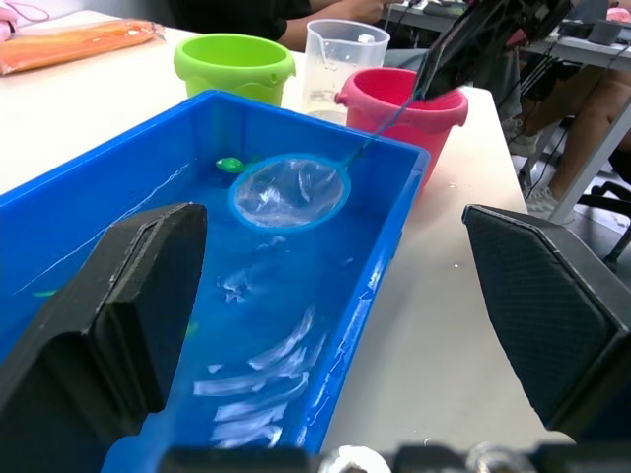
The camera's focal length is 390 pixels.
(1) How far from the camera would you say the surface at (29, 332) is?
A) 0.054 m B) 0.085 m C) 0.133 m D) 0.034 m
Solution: A
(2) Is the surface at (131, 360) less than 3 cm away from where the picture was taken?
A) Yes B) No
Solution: B
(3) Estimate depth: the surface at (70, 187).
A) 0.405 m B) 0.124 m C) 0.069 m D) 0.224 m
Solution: D
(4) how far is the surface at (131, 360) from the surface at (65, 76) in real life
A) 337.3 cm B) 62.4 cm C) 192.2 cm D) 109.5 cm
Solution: B
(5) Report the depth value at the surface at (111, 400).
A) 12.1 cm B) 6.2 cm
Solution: B
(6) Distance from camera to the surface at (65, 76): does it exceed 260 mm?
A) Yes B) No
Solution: A
